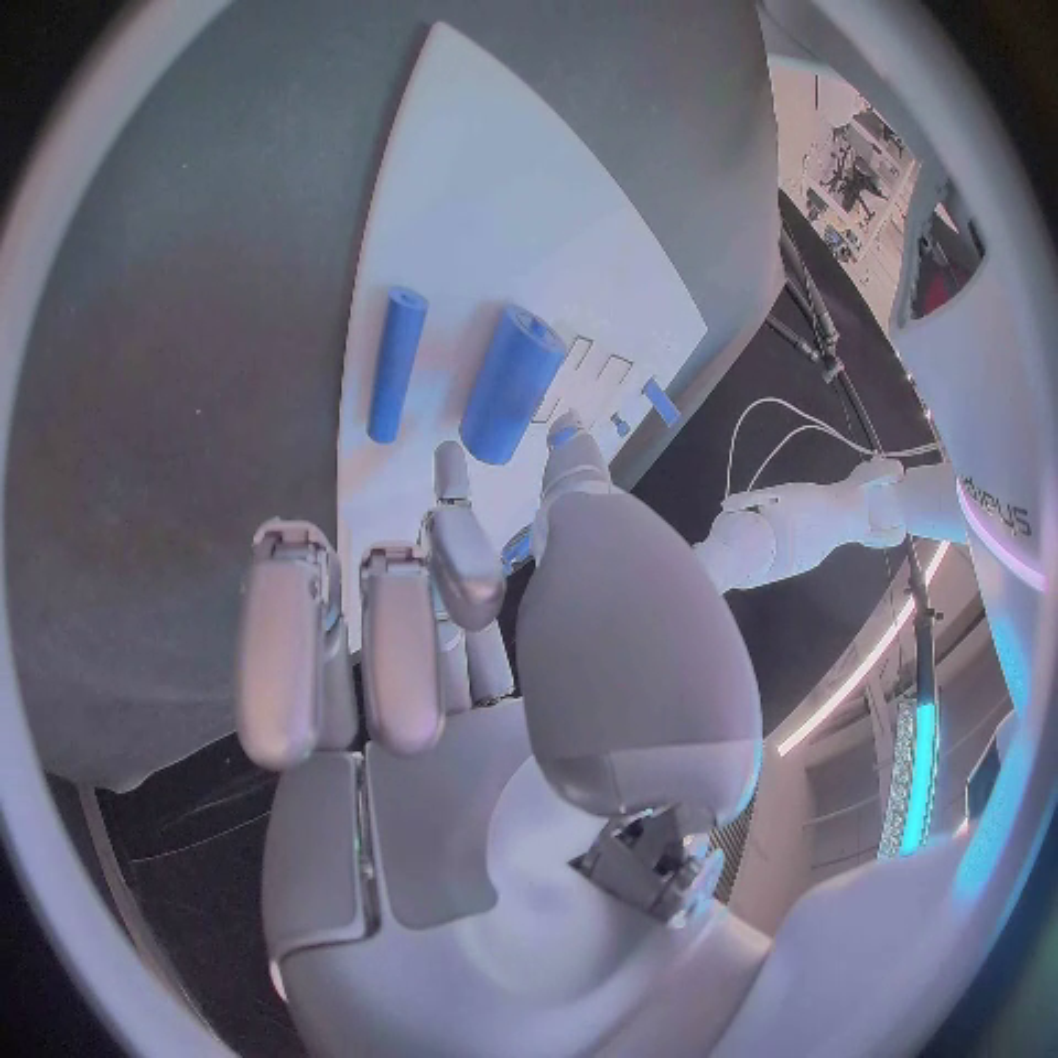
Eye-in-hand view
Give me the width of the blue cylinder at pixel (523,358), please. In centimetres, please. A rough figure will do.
3 cm

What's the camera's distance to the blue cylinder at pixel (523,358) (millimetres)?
116 mm

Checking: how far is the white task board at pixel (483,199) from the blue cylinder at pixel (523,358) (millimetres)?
53 mm

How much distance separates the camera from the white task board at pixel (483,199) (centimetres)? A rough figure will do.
8 cm

